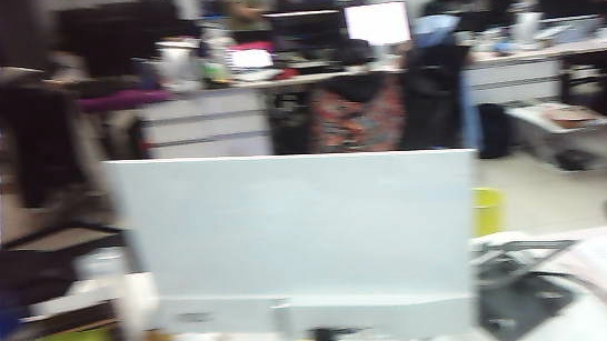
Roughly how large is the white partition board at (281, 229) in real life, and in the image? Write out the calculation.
Actual size ≈ 53.7 cm
Endpoints: (131, 234), (469, 223)
Size in pixels = sqrt((469 - 131)^2 + (234 - 223)^2) = 338 px
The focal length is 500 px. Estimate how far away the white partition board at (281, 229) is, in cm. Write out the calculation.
Distance from the camera = focal length * actual size / size in pixels = 500 * 53.7 / 338 = 79.4 cm
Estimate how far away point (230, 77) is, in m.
4.37
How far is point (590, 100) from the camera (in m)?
4.27
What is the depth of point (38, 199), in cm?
307.4
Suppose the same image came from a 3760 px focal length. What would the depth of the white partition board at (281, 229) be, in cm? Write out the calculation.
Distance from the camera = focal length * actual size / size in pixels = 3760 * 53.7 / 338 = 597.4 cm
